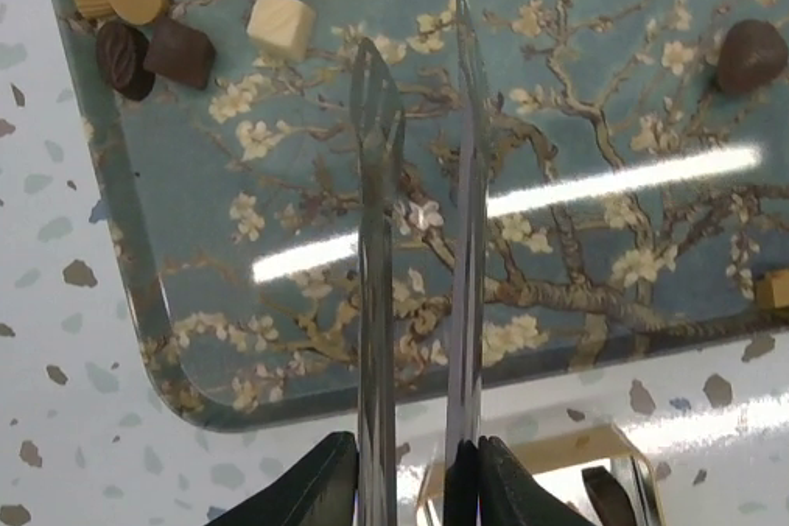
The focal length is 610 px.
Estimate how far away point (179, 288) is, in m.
0.325
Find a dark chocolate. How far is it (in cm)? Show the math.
Location: (755, 49)
Edge pixels: (719, 56), (788, 56)
Size in pixels = 788 - 719 = 69 px
Real size ~ 3.0 cm
Depth = focal length * real size / size in pixels = 610 * 3.0 / 69 = 26.5 cm
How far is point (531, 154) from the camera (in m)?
0.304
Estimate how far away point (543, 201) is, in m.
0.307
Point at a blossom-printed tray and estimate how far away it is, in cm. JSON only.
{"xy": [229, 178], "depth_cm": 31.5}
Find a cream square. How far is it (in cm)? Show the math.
Location: (280, 22)
Edge pixels: (250, 15), (311, 35)
Size in pixels = sqrt((311 - 250)**2 + (35 - 15)**2) = 64 px
Real size ~ 2.9 cm
Depth = focal length * real size / size in pixels = 610 * 2.9 / 64 = 27.6 cm
